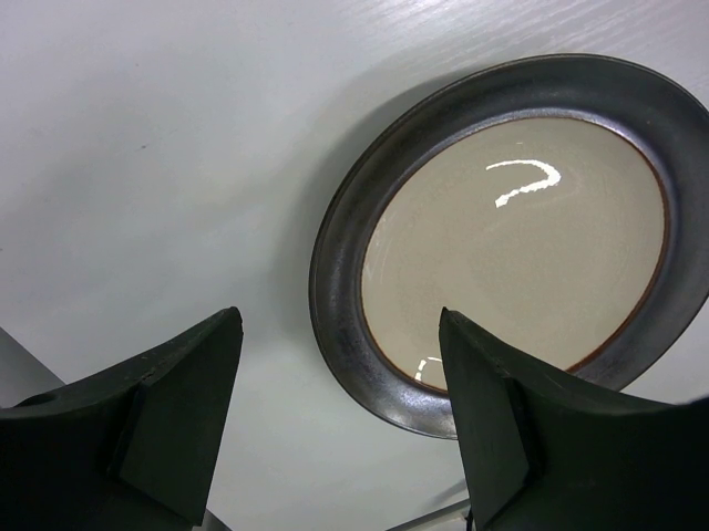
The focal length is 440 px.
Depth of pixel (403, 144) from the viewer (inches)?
7.4
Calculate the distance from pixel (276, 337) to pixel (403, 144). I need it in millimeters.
134
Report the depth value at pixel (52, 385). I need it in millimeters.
254
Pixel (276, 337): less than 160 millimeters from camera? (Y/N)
N
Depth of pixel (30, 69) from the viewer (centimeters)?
18.0
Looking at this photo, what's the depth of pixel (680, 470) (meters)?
0.044
